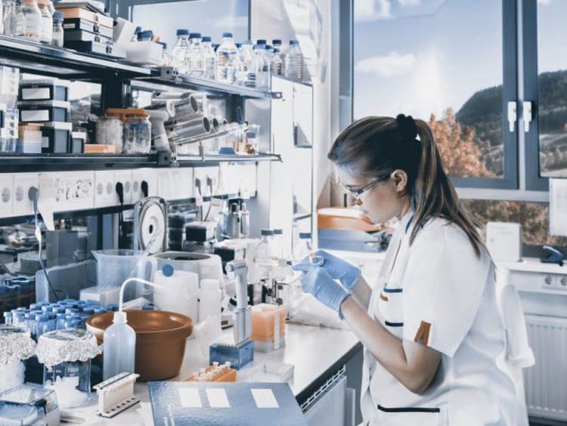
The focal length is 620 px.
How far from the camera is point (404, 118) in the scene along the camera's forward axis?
5.27ft

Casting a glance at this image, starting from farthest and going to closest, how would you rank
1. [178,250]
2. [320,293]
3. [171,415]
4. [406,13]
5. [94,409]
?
[406,13] > [178,250] > [320,293] > [94,409] > [171,415]

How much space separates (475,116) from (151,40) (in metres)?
2.45

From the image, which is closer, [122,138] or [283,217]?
[122,138]

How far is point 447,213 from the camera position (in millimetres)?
1553

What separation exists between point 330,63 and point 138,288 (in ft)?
8.87

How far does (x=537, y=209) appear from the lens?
3820 mm

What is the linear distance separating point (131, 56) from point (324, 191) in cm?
245

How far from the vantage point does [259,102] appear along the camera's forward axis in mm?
3131

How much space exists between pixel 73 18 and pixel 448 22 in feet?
9.36

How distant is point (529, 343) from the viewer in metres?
3.42

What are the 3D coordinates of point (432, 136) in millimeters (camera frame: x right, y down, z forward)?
(387, -200, 1617)

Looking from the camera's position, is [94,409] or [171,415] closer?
[171,415]

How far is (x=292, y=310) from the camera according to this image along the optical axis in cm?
232

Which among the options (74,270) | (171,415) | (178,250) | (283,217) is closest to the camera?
(171,415)

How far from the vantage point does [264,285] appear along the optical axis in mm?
2346

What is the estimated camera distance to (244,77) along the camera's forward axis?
9.75ft

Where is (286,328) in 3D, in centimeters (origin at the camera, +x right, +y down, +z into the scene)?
(1, 41, 223)

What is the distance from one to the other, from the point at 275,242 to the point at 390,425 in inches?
46.7

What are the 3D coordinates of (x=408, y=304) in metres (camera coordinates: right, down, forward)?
(0.30, 0.22, 1.48)

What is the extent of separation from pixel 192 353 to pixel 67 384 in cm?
50

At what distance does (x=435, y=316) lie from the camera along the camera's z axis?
1.44 meters

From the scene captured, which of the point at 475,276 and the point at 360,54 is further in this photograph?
the point at 360,54
